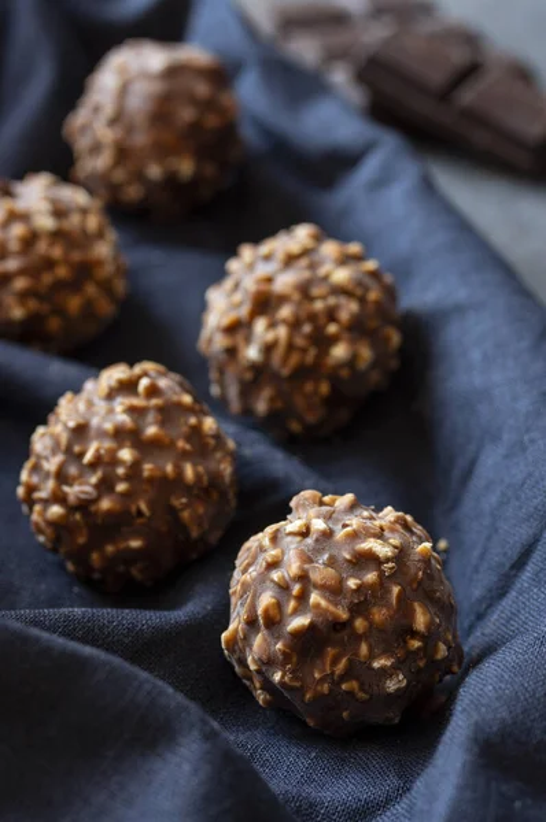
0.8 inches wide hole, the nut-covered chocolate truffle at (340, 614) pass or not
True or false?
False
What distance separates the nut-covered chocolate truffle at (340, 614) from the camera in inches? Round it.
The scene depth at the nut-covered chocolate truffle at (340, 614) is 9 inches.
